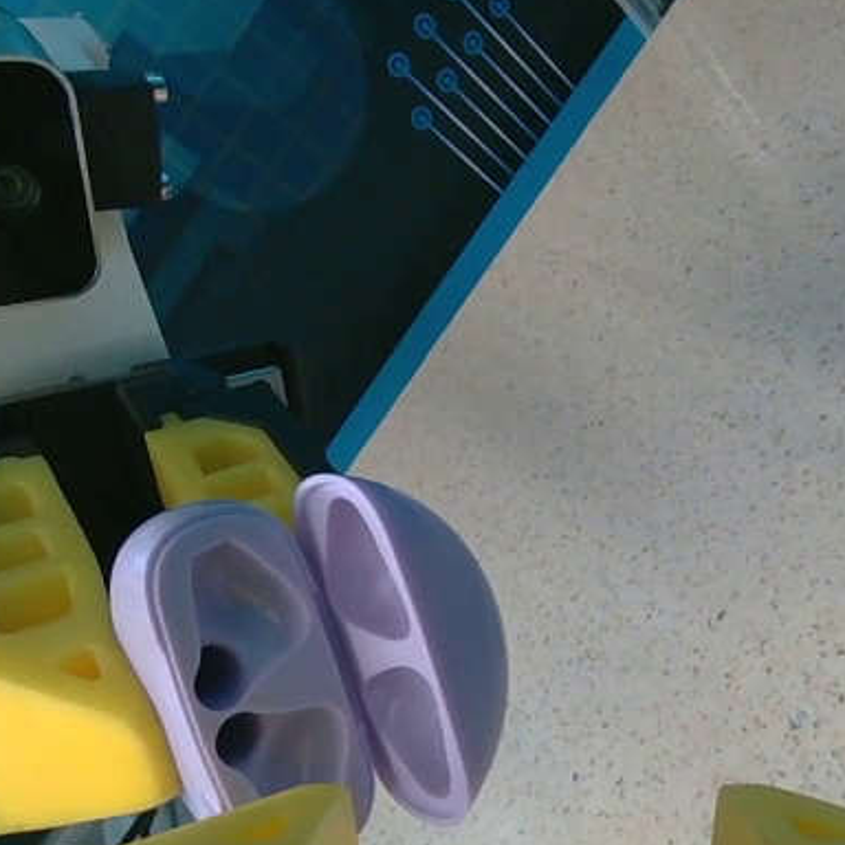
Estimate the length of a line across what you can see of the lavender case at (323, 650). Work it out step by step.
Real size ≈ 4.8 cm
Edge pixels: (126, 650), (505, 650)
Size in pixels = 505 - 126 = 379 px
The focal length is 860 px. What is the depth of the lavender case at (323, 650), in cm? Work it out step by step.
Distance = focal length * real size / size in pixels = 860 * 4.8 / 379 = 10.9 cm
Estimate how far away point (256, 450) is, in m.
0.151
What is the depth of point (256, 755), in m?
0.108
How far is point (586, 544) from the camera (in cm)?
48.2
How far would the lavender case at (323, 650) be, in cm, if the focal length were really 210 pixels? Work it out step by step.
Distance = focal length * real size / size in pixels = 210 * 4.8 / 379 = 2.7 cm
